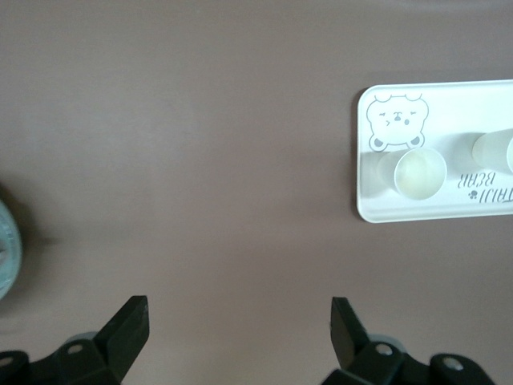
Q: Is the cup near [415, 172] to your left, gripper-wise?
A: No.
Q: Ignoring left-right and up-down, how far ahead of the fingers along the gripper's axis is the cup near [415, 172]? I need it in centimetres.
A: Around 33.2 cm.
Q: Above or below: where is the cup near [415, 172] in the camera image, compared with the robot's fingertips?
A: Above.
